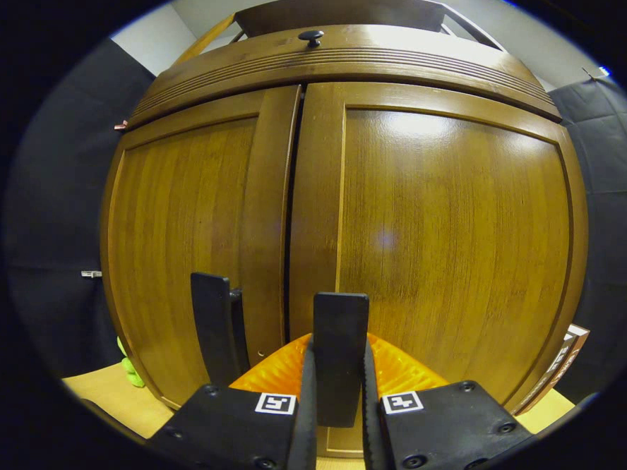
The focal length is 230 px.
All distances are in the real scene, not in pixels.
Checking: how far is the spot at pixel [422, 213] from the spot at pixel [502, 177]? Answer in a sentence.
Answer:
That's roughly 3.1 inches.
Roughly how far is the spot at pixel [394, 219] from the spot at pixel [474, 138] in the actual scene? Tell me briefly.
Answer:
About 4.0 inches.
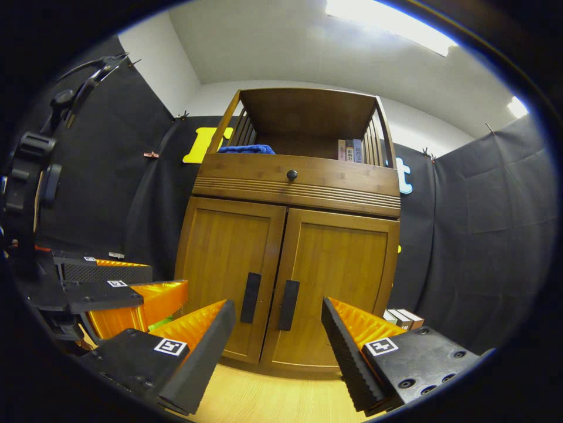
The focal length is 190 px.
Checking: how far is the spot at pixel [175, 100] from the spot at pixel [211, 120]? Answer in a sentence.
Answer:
That's roughly 35.3 inches.
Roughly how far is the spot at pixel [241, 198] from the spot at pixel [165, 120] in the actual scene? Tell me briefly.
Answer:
About 43.0 inches.
